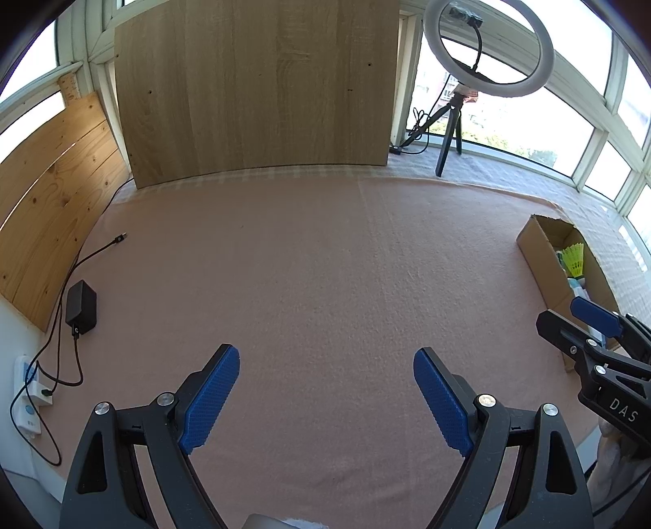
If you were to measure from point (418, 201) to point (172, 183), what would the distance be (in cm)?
48.3

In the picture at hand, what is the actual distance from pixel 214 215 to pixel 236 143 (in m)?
0.16

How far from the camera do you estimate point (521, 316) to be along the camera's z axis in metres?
0.27

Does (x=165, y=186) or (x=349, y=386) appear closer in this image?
(x=349, y=386)

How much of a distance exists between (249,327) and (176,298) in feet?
0.35

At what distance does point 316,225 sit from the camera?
0.35 meters

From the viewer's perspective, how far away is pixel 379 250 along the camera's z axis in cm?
32.4

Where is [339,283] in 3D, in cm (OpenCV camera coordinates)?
(1.5, 0.7, 29.2)

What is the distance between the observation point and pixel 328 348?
9.69 inches

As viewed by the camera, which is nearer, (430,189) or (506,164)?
(430,189)

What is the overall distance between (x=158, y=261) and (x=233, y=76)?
0.34 metres

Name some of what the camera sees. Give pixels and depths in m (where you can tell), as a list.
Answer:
- box (536, 248): 0.297 m
- pine panel (52, 195)
- black power adapter (81, 307)
- white power strip (27, 422)

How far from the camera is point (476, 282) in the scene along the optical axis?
0.30 meters

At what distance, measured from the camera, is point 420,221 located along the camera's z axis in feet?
1.19

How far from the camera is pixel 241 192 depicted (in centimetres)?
39.5

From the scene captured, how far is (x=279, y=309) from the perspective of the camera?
0.27 meters

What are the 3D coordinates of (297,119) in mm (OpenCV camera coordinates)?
(-53, -285, 383)

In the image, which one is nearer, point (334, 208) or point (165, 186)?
point (334, 208)
